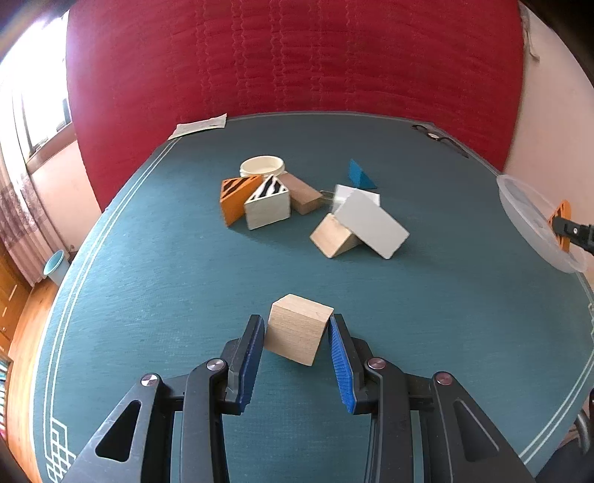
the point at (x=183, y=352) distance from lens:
0.131m
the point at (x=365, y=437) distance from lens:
0.097m
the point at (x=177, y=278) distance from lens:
0.171m
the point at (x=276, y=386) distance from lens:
0.120m
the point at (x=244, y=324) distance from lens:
0.147m
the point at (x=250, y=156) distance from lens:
0.322m
